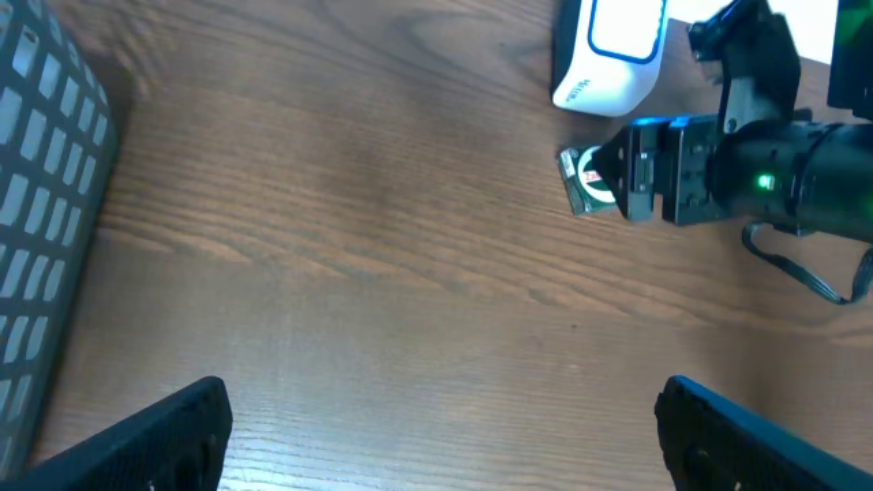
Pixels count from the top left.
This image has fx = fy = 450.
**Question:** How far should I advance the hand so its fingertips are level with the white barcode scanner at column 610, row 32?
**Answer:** Around 0.375 metres

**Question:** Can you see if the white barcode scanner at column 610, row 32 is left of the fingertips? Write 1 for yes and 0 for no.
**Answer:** 0

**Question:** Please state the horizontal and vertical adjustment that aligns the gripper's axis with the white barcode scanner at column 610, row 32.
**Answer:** Right 0.154 metres and up 0.071 metres

